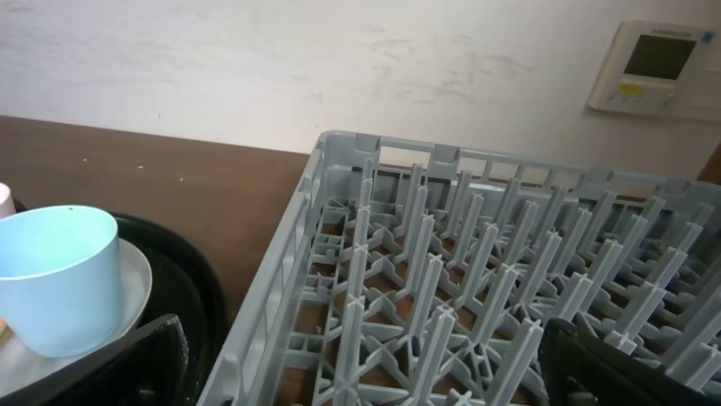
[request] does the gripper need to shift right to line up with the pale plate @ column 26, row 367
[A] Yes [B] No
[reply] B
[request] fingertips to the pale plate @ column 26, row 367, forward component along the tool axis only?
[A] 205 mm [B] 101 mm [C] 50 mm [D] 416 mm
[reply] B
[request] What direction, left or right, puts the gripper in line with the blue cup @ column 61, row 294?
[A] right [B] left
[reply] B
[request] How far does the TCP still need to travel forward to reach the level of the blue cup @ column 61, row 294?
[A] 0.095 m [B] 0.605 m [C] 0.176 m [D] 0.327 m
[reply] A
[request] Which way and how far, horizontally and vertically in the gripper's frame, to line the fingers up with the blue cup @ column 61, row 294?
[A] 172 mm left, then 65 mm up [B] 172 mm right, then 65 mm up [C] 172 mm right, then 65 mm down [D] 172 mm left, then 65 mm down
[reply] D
